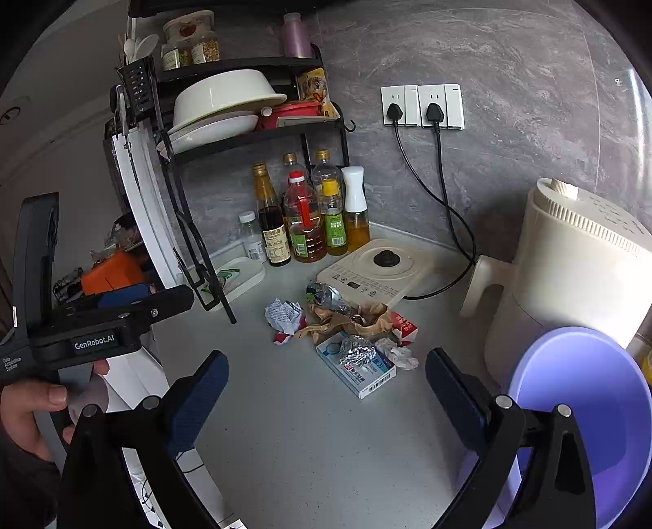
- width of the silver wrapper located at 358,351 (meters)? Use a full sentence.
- The silver wrapper located at 358,351 has a width of 0.048 m.
